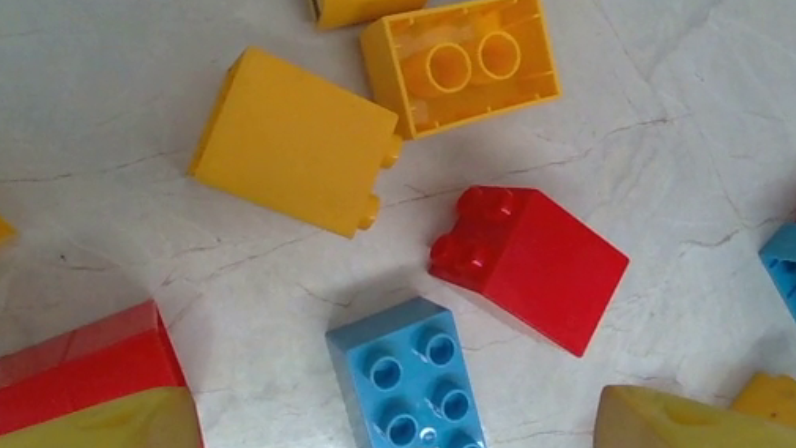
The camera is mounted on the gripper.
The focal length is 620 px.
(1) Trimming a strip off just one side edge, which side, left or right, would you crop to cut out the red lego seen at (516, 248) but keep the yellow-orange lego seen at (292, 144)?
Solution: right
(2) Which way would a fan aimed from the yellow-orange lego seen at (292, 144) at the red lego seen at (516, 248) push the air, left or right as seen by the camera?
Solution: right
